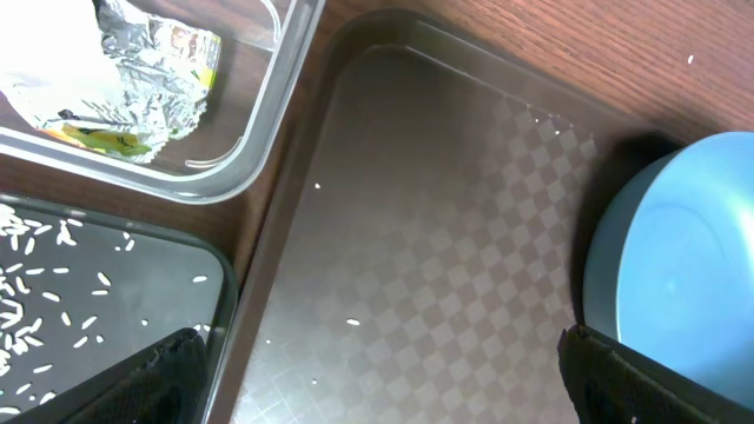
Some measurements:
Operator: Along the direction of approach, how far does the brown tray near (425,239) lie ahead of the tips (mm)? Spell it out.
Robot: One hundred twenty-three millimetres
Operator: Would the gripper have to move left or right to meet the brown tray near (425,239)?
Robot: Right
